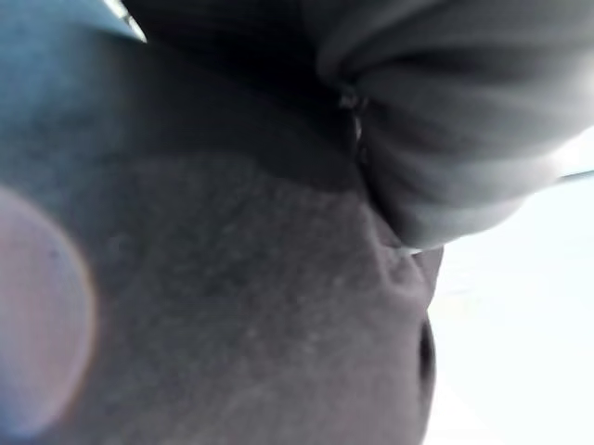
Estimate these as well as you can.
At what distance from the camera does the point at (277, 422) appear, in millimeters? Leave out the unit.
76
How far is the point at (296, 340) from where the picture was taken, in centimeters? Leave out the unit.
8.2
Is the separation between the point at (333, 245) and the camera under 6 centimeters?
No.
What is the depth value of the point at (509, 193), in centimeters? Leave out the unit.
8.0
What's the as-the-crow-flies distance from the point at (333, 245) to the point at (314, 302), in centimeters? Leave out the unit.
1.9
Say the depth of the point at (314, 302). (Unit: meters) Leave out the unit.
0.085
